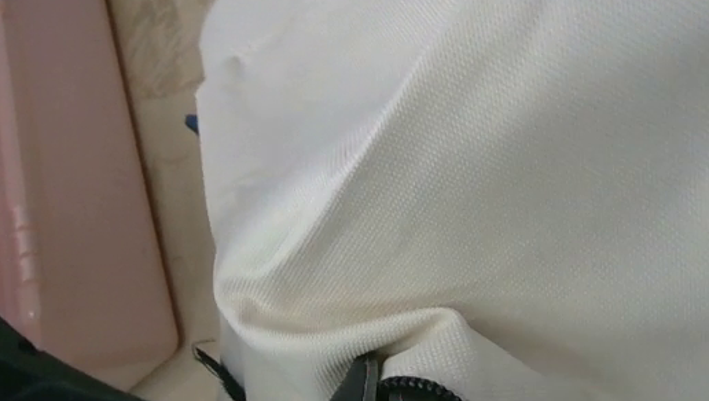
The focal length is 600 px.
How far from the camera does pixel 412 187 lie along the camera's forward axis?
144mm

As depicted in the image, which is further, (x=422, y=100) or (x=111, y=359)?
(x=111, y=359)

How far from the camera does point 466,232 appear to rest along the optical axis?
0.15m

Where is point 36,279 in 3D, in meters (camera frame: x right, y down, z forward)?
(-0.207, 0.052, 0.400)

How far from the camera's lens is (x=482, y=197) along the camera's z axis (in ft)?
0.48

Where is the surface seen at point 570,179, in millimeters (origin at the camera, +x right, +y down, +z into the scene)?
(54, -5, 146)

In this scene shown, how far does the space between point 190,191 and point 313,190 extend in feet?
1.15

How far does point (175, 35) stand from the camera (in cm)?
51.1

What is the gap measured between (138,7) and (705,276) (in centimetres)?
54.5

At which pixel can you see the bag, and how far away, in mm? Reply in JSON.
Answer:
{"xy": [569, 128], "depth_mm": 141}

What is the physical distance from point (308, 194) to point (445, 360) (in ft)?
0.18

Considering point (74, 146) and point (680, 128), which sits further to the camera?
point (74, 146)

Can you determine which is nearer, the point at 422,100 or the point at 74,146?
the point at 422,100

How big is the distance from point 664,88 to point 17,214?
1.349 ft

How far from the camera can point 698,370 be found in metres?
0.15

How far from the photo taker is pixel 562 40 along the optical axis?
136 millimetres

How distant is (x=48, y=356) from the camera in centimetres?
21.8

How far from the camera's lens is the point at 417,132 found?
142 millimetres

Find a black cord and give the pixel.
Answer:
(439, 389)
